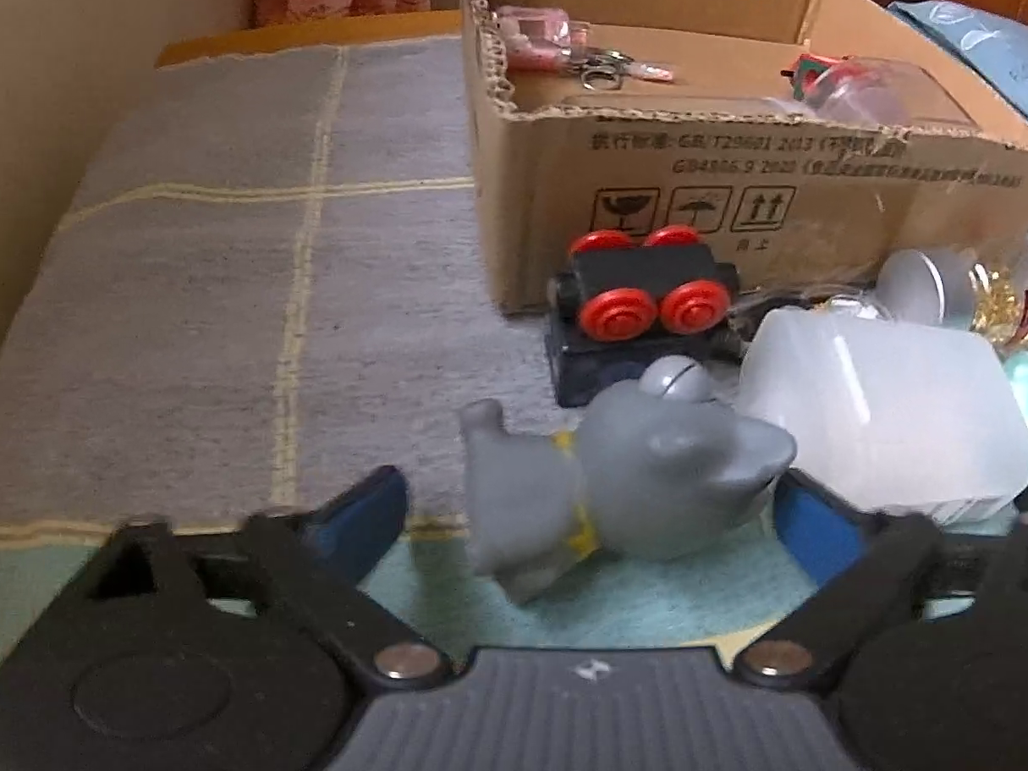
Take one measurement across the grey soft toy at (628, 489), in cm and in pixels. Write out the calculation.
Physical size ≈ 3.8 cm
Opposite edges: (605, 388), (645, 559)
Apparent size = sqrt((645 - 605)^2 + (559 - 388)^2) = 176 px
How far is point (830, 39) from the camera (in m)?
0.386
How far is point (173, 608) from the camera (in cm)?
6.1
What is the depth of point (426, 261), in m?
0.226
